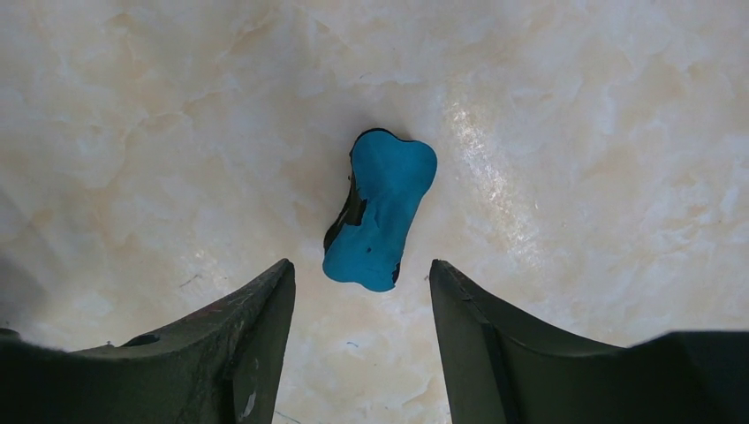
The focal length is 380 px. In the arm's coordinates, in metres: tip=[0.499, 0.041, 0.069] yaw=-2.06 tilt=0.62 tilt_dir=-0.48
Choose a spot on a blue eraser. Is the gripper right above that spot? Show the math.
Blue eraser: pixel (394, 162)
Going straight down, the gripper lands at: (366, 245)
Offset right in the picture ≈ 0.012 m
Offset up in the picture ≈ 0.038 m
Picture right, in the arm's axes = (cos(yaw), sin(yaw)) = (cos(-2.06), sin(-2.06)) = (-0.470, -0.883)
Picture up, in the arm's axes = (-sin(yaw), cos(yaw)) = (0.883, -0.470)
Move = offset right × picture right + offset up × picture up = 0.012 × (-0.470, -0.883) + 0.038 × (0.883, -0.470) = (0.028, -0.028) m
New position = tip + move = (0.499, 0.041) + (0.028, -0.028) = (0.527, 0.013) m
Distance to move = √(0.028² + (-0.028)²) = 0.040 m
Lined up (within 0.02 m)? 0.040 ≥ 0.02, so no
